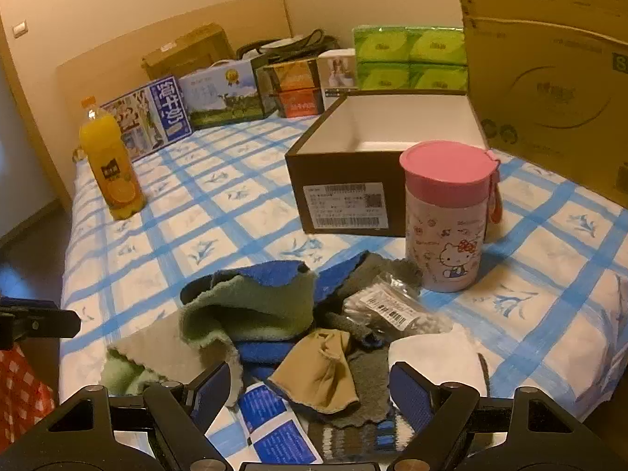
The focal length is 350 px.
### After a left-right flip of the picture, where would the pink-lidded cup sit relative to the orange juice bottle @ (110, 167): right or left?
Left

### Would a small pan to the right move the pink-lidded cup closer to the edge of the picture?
No

